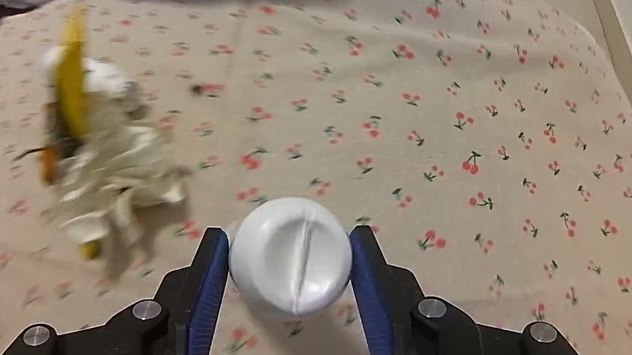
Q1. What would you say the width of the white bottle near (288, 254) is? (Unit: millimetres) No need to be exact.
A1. 36

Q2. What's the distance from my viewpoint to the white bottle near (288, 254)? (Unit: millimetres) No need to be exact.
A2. 107

